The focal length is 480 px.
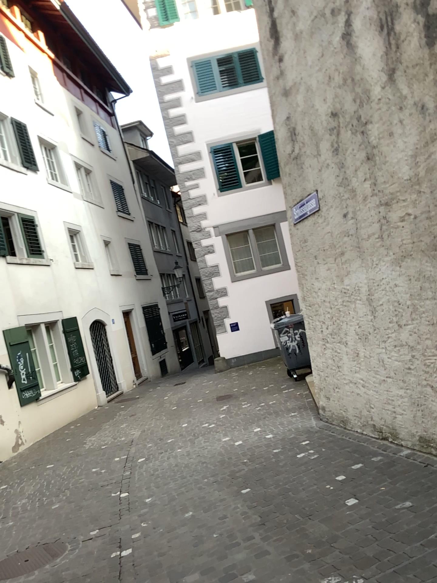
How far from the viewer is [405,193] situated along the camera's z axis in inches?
140

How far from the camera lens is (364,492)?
3631 millimetres

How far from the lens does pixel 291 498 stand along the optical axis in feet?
13.0

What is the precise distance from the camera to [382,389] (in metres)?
4.47

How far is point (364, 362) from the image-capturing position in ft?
15.5

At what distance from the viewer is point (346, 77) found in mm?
4078

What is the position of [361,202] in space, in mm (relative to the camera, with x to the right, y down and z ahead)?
(1264, -721, 4227)

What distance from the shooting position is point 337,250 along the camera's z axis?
4.98 metres

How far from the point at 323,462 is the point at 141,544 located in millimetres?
1796

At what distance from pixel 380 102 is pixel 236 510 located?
138 inches

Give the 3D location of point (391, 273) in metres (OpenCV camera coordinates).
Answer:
(1.42, -0.10, 3.95)

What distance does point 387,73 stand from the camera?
11.5ft

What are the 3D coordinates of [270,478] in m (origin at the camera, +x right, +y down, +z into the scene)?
(0.51, 1.85, 4.62)

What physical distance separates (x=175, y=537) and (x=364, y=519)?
1.64 meters

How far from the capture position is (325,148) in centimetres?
476
